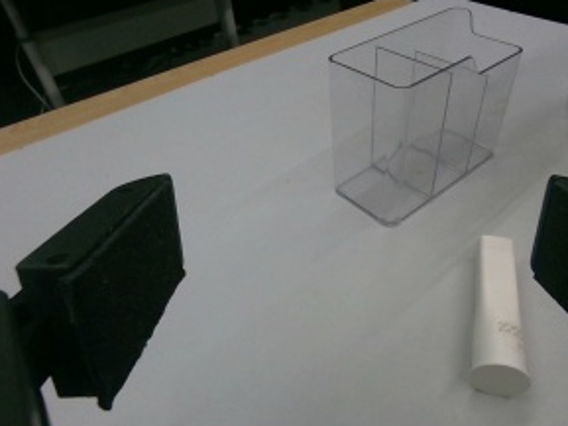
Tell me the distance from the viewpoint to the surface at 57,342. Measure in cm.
6.9 cm
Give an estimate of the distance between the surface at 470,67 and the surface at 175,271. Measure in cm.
22.2 cm
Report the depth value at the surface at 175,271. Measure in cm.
9.6 cm
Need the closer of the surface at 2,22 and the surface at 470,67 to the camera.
the surface at 470,67
